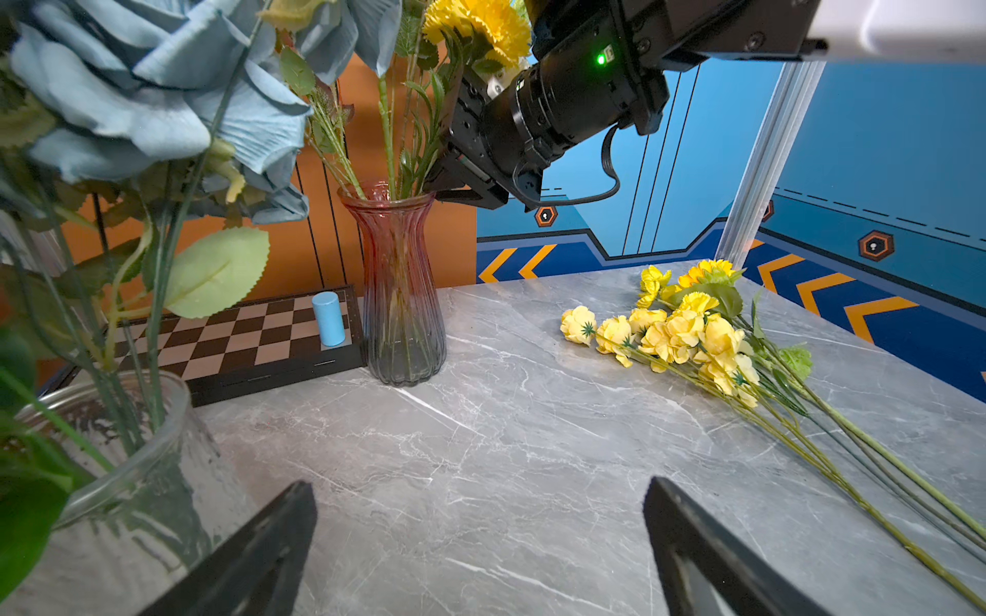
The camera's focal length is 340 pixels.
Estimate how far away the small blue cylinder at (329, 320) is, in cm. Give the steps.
Real size ≈ 6.4 cm
Opposite edges: (323, 291), (334, 345)
Apparent size = √((334 - 323)² + (345 - 291)²) = 55 px
Distance = focal length · real size / apparent size = 340 · 6.4 / 55 = 39.6 cm
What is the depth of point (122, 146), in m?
0.117
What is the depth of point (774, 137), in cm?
66.1
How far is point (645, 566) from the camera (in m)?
0.269
